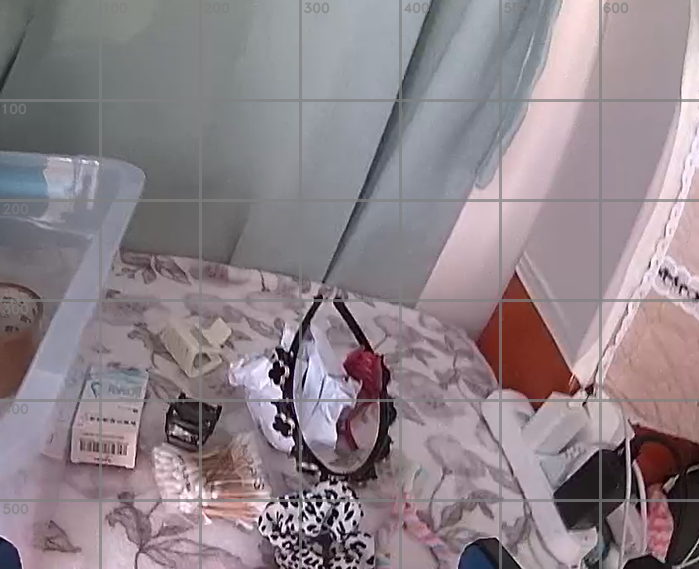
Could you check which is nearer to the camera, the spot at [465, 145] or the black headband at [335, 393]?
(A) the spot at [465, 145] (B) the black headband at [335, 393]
(B)

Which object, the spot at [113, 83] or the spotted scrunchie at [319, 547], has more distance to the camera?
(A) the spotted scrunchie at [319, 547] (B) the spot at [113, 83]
(B)

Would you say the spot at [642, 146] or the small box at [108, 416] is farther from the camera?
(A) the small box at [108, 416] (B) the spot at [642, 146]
(B)

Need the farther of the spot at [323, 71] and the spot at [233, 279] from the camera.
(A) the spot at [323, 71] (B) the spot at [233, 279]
(B)

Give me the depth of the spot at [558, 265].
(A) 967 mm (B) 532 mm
(B)

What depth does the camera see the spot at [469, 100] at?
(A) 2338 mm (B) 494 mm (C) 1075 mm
(B)

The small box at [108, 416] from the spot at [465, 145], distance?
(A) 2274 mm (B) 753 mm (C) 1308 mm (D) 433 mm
(D)

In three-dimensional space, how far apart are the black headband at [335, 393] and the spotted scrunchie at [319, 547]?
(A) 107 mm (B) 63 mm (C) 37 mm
(A)

